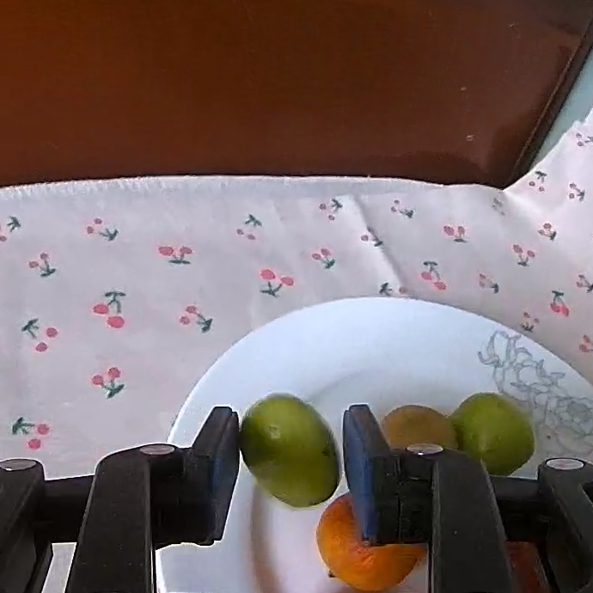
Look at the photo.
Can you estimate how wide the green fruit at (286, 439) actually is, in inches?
The green fruit at (286, 439): about 0.8 inches.
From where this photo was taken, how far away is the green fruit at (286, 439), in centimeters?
Maybe 14.9 centimeters.
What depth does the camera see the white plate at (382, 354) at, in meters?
Roughly 0.249 meters from the viewpoint.
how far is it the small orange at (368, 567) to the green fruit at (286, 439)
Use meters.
About 0.053 meters apart.
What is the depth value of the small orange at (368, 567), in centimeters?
It's about 16.7 centimeters away.
